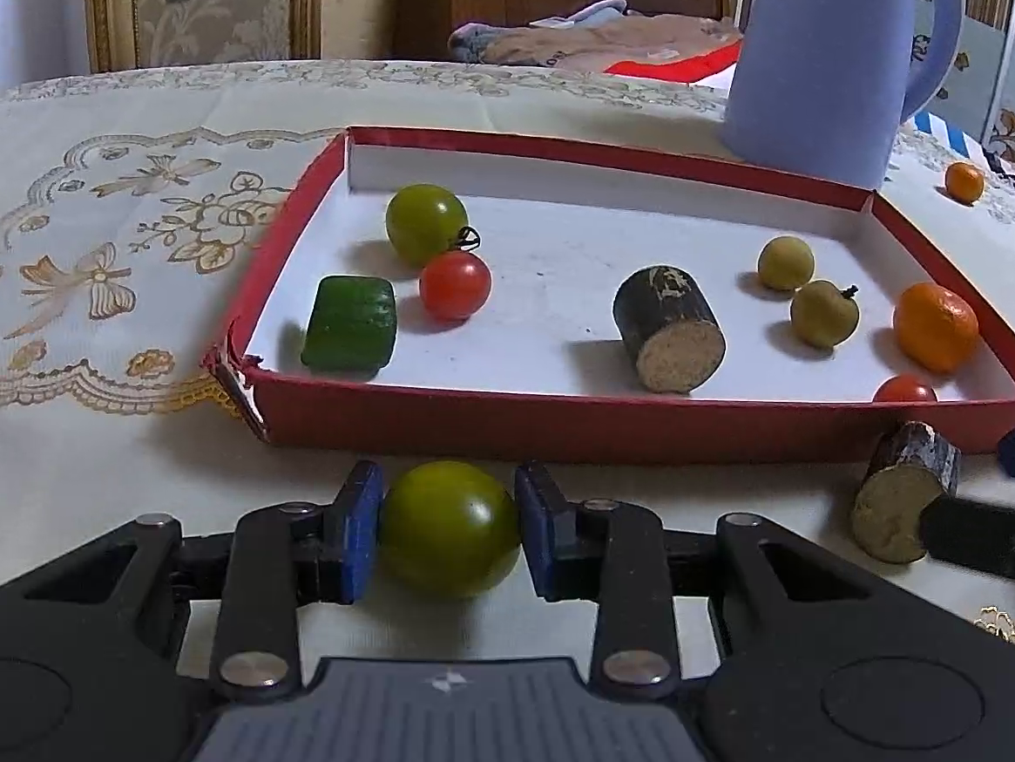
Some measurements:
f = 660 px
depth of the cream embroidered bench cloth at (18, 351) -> 21.3 cm
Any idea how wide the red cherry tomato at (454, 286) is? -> 2.9 cm
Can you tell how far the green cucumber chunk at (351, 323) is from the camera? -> 20.7 cm
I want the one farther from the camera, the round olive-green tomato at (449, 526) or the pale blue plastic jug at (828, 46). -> The pale blue plastic jug
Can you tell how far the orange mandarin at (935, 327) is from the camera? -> 23.4 cm
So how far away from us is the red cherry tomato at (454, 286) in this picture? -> 23.7 cm
